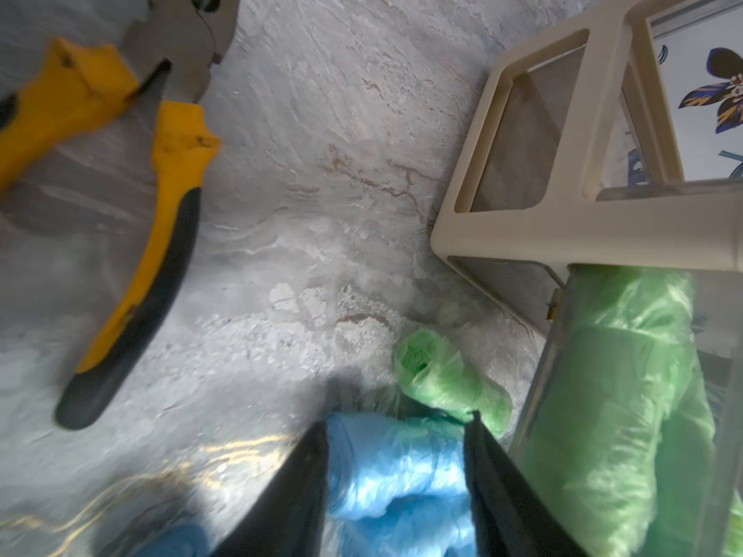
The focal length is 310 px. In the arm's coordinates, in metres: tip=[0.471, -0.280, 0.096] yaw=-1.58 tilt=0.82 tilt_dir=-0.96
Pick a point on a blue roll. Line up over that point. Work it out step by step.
Blue roll: at (392, 459)
Going straight down, the gripper lands at: (294, 368)
Offset right in the image ≈ 0.037 m
Offset up in the image ≈ -0.045 m
Image right, in the arm's axes = (cos(yaw), sin(yaw)) = (cos(-1.58), sin(-1.58)) = (-0.009, -1.000)
Image up, in the arm's axes = (-sin(yaw), cos(yaw)) = (1.000, -0.009)
Move = offset right * image right + offset up * image up = 0.037 * (-0.009, -1.000) + (-0.045) * (1.000, -0.009) = (-0.045, -0.037) m
New position = tip + move = (0.471, -0.280) + (-0.045, -0.037) = (0.426, -0.317) m
Length of the move = sqrt((-0.045)^2 + (-0.037)^2) = 0.058 m
Already lined up (within 0.02 m)? 0.058 >= 0.02, so no
